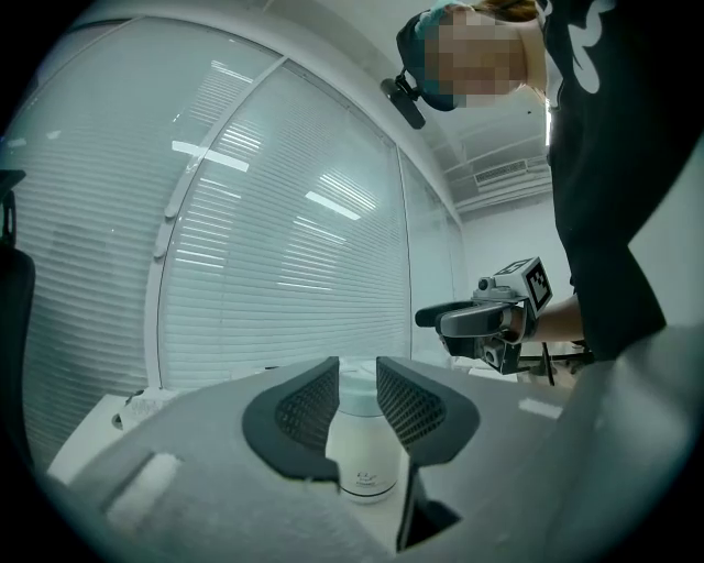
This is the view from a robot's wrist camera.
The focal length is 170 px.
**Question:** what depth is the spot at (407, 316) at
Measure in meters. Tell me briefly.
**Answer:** Approximately 0.95 m.

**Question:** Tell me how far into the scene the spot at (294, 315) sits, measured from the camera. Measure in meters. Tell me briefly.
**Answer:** 0.50 m.

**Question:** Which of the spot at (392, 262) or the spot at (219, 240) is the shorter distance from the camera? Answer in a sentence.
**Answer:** It's the spot at (219, 240).

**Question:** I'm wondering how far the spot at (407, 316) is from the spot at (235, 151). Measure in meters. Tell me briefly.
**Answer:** Roughly 1.10 m in a straight line.

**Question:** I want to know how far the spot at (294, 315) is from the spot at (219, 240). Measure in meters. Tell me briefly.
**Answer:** Looks like 0.31 m.

